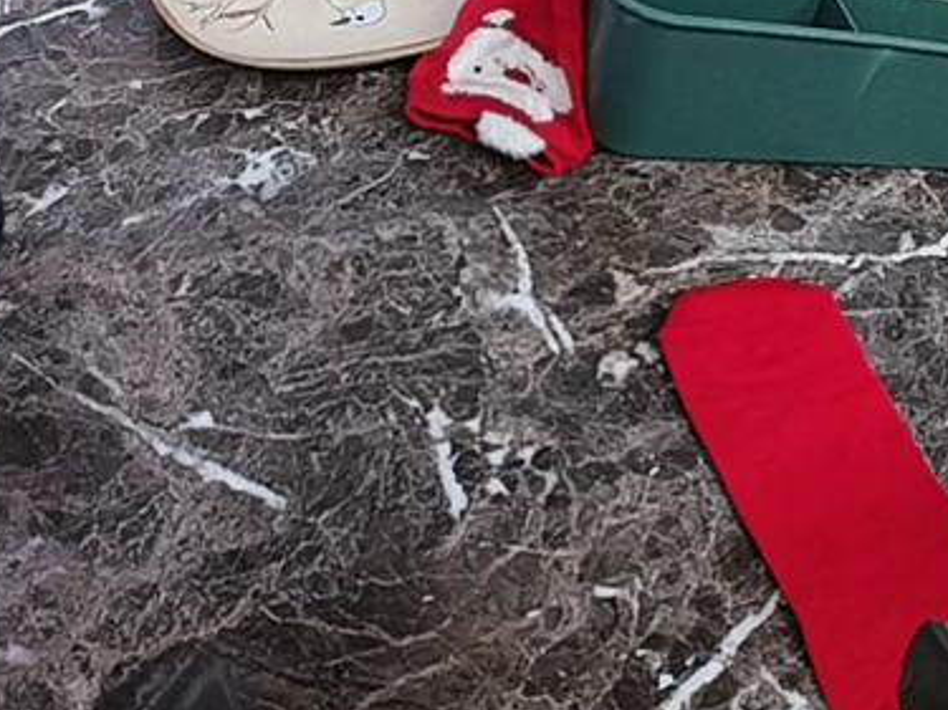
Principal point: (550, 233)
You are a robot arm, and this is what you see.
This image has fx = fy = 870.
Prompt: In the camera's frame, with x right, y down, z forward, what is the (x, y, z) position of the flat sock in cm?
Response: 9.6, 7.9, 28.6

